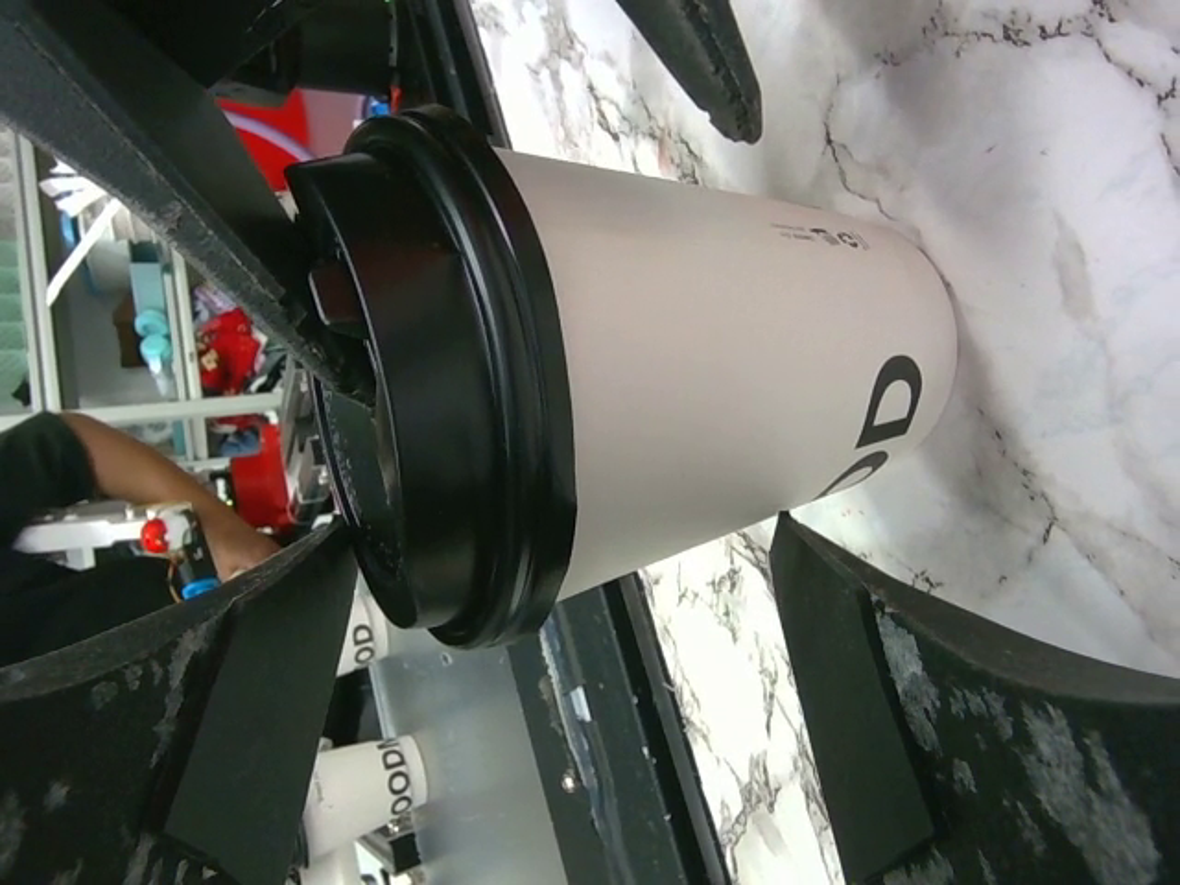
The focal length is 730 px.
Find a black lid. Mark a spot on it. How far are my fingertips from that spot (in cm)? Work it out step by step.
Where the fingertips would meet: at (565, 542), depth ~ 14.9 cm
Black lid: at (452, 478), depth ~ 9.7 cm
Forward = object depth - fingertip depth = 9.7 - 14.9 = -5.2 cm
Right of the fingertips ~ -1.3 cm
Down from the fingertips ~ -1.5 cm
Distance = sqrt(forward**2 + right**2 + down**2) = sqrt((-5.2)**2 + (-1.3)**2 + (-1.5)**2) = 5.6 cm
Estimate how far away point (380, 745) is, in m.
0.645
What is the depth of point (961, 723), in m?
0.074
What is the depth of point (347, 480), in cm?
14.2
